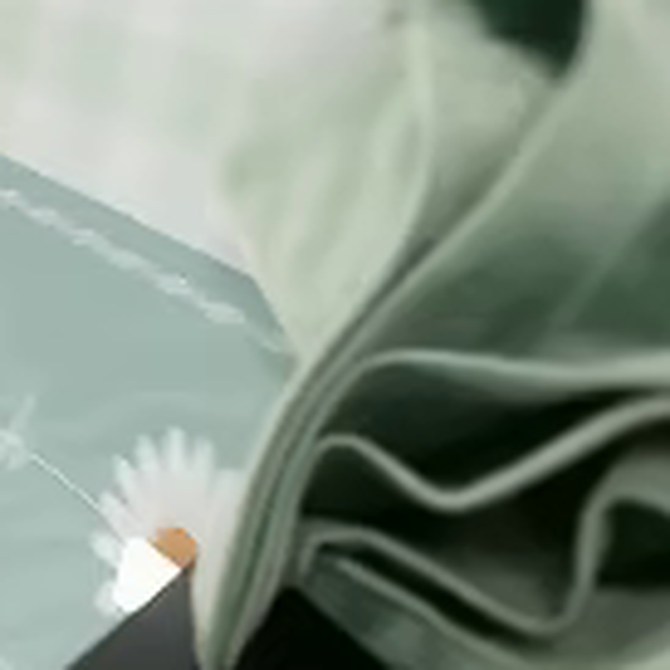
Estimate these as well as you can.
proximity winner the point at <26, 222> vs the point at <212, 41>: the point at <212, 41>
viewer distance to the point at <26, 320>: 62.0 centimeters
lens-to-point at <163, 579> distance: 53.5 centimeters
d(the point at <227, 266>, the point at <26, 222>): 16.9 centimeters
the point at <163, 579> → the point at <26, 320> length: 17.9 centimeters
the point at <227, 266> camera range: 51.4 centimeters
measured depth of the point at <61, 457>: 59.4 centimeters
